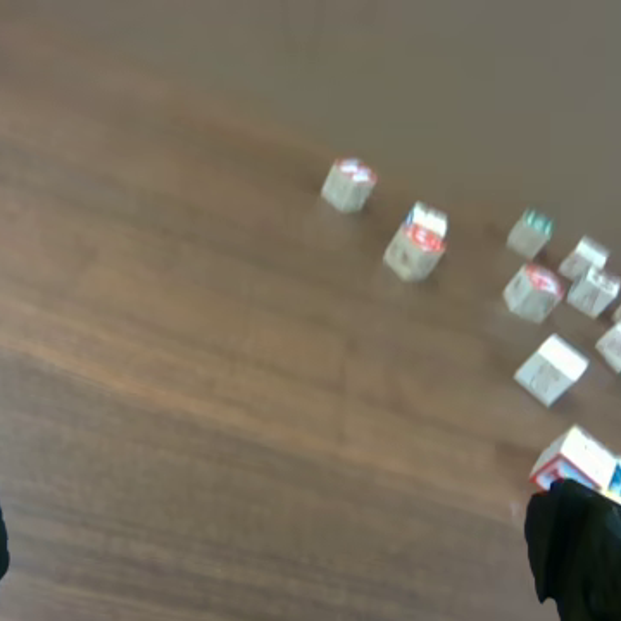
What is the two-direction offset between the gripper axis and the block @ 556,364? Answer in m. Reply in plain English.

The sideways and vertical offset from the gripper's axis to the block @ 556,364 is 0.186m to the right and 0.122m down.

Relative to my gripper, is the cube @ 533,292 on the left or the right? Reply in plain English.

To line up with the cube @ 533,292, the gripper must shift right.

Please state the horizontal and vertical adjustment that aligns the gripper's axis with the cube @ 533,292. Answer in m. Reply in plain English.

The in-plane displacement from the gripper axis to the cube @ 533,292 amounts to 0.207m to the right and 0.112m down.

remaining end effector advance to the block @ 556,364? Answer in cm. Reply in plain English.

Moving straight along its axis, the tool tip reaches the level of the block @ 556,364 after 24.7cm.

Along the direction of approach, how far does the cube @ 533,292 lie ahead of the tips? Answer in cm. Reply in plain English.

The along-axis distance from the fingertips to the cube @ 533,292 works out to 34.2cm.

